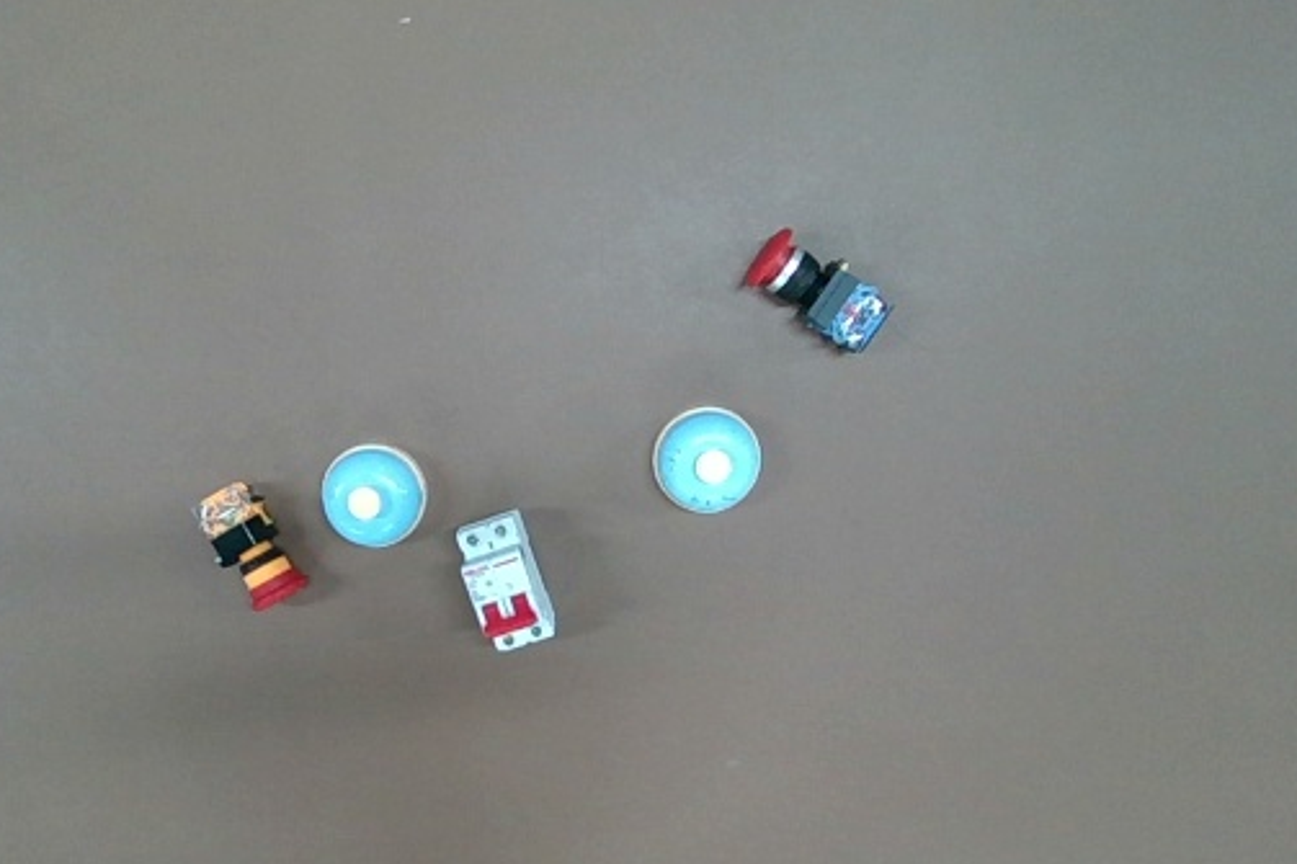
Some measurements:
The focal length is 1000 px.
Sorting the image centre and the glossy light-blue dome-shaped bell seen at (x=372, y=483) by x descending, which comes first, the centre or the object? The centre.
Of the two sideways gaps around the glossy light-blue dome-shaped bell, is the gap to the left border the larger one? No.
